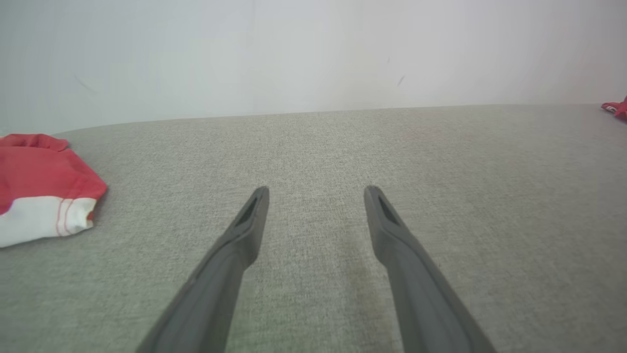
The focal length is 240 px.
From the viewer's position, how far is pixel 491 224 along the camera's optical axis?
0.144 meters

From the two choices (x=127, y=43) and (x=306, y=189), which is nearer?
(x=306, y=189)

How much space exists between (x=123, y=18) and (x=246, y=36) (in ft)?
0.624

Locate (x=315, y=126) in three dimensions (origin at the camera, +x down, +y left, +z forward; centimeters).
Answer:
(-6.7, -0.3, 26.3)

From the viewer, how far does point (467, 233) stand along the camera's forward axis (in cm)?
13.9

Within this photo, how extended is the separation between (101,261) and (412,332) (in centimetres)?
15.8

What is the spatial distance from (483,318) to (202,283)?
12.0 cm

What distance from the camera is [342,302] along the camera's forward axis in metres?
0.109

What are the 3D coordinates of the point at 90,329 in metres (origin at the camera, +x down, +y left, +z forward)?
(0.064, 0.100, 0.100)

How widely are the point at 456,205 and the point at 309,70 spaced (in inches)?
14.60

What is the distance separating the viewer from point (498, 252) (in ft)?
0.423

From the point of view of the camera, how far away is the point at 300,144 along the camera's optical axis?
0.729 feet

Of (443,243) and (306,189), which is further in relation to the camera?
(306,189)

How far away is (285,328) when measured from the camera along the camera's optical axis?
0.332 ft

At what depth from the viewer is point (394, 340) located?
0.321ft

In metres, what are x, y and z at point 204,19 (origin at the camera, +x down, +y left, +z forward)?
(-0.267, 0.174, 0.367)

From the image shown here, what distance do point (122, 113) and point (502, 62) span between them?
2.477ft

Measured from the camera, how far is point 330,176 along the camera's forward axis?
7.13 inches

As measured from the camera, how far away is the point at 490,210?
153mm

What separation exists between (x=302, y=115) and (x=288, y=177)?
0.141m

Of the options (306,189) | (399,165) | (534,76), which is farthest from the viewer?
(534,76)

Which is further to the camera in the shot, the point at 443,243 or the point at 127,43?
the point at 127,43

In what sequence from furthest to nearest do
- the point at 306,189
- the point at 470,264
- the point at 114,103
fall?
the point at 114,103
the point at 306,189
the point at 470,264
